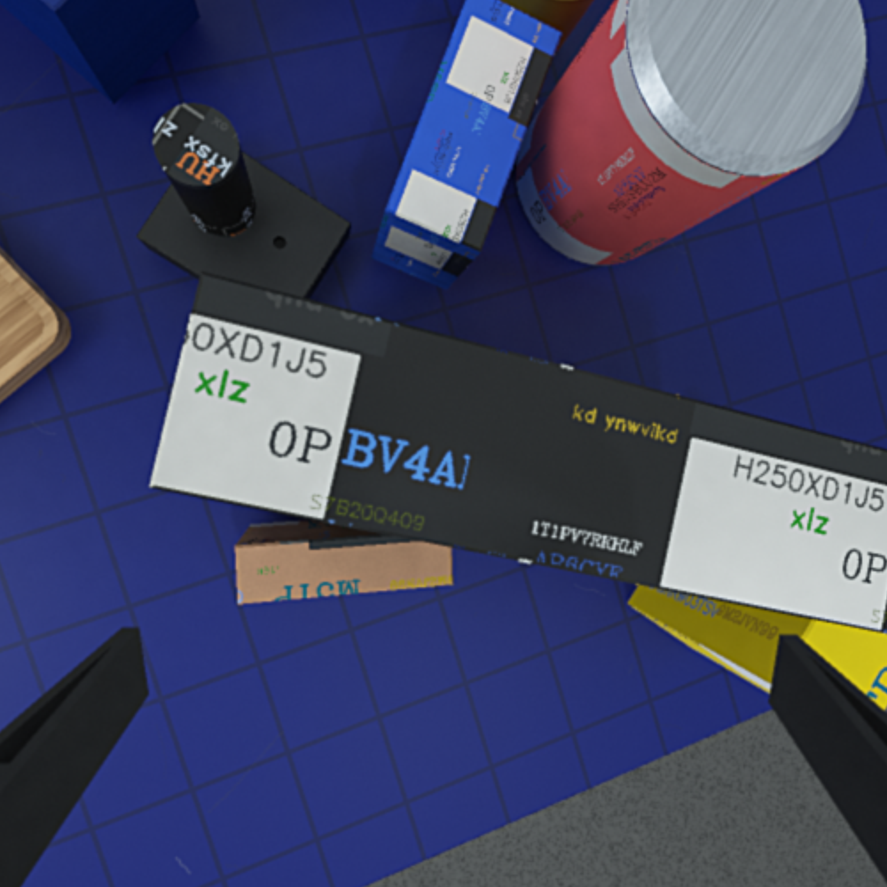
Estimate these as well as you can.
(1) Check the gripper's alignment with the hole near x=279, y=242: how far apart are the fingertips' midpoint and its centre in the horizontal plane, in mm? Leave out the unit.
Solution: 113
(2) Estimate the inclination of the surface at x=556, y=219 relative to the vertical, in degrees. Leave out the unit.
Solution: 0
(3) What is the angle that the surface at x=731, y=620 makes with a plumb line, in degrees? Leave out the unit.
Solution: 0
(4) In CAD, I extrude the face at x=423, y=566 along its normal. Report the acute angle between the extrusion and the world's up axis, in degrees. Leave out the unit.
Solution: 0
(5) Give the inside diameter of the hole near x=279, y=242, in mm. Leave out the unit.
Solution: 5
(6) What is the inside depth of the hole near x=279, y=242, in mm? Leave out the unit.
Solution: 5
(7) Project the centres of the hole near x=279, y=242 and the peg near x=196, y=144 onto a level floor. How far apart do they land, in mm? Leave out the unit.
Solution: 24
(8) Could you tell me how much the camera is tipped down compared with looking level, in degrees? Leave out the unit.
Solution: 79
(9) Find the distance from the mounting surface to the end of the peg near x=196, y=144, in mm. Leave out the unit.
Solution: 52
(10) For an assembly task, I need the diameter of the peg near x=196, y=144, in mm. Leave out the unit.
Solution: 24
